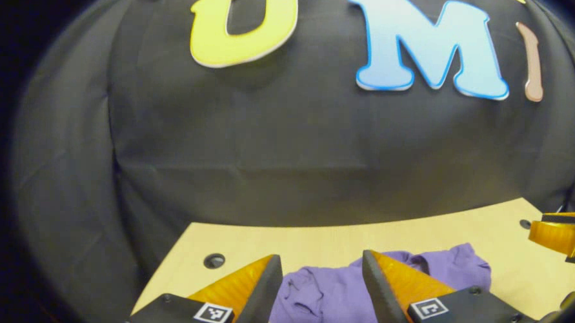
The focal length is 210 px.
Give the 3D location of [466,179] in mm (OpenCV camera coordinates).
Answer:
(482, 51, 401)

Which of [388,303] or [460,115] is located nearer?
[388,303]

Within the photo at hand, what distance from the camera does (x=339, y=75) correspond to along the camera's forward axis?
396 millimetres

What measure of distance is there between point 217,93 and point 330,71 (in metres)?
0.284

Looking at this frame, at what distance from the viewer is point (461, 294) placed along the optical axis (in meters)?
0.051

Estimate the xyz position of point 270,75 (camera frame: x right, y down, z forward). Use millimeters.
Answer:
(-46, -224, 439)

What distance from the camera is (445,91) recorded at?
34.5 centimetres

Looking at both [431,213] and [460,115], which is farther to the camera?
[431,213]

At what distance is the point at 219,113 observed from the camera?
1.630 ft

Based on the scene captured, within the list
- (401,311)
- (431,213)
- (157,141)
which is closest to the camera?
(401,311)

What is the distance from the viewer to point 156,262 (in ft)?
2.886

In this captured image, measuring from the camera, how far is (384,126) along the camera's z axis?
1.315 ft

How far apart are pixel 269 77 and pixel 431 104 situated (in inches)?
14.84

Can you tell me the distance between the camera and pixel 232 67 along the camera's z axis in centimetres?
45.4

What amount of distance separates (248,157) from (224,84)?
0.220m

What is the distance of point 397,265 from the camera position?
0.354 feet

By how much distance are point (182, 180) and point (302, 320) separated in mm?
546

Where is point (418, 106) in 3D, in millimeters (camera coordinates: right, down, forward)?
(282, -142, 372)

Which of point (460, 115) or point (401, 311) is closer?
point (401, 311)

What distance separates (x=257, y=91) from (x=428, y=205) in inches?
21.77

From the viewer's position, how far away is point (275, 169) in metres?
0.495

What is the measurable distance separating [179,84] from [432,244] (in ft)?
2.752

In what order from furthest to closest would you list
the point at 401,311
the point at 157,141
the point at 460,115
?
the point at 157,141, the point at 460,115, the point at 401,311
